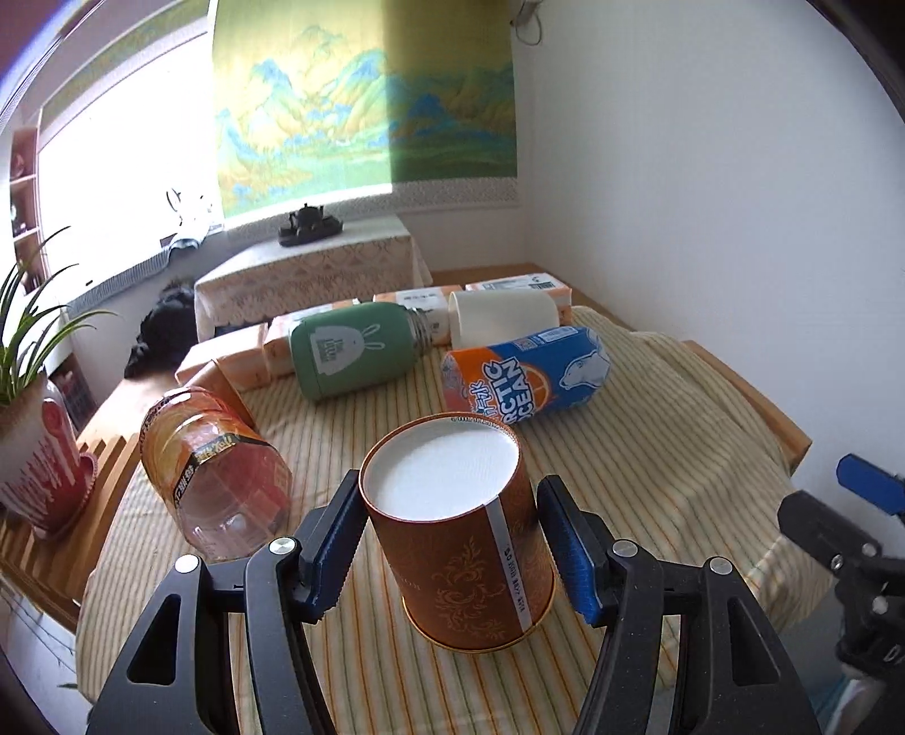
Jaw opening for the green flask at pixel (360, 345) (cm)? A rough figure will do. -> 7 centimeters.
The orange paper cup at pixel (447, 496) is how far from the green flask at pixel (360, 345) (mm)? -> 209 millimeters.
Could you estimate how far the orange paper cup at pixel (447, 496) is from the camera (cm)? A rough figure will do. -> 9 centimeters.
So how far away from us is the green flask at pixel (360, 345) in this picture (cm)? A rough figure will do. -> 28 centimeters.
